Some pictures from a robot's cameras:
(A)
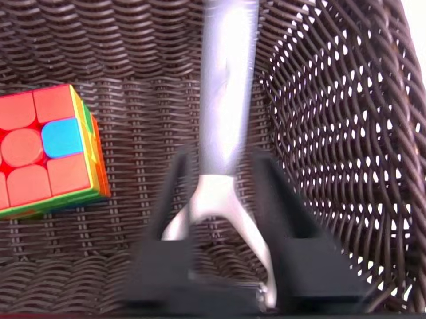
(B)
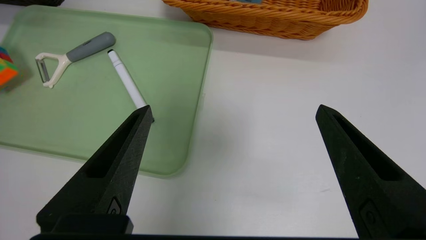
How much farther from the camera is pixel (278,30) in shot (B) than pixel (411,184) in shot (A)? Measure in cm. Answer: 23.7 centimeters
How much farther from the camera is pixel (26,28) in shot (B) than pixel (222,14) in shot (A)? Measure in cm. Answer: 30.6 centimeters
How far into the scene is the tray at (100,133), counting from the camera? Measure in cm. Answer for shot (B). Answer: 34.1 centimeters
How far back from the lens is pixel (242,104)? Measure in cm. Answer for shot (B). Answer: 34.6 centimeters
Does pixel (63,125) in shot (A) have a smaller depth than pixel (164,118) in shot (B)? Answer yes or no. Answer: yes
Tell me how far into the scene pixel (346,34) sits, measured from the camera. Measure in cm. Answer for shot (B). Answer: 37.8 centimeters
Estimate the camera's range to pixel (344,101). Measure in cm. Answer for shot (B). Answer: 34.0 centimeters
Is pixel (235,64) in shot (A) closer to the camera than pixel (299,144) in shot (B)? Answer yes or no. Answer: yes
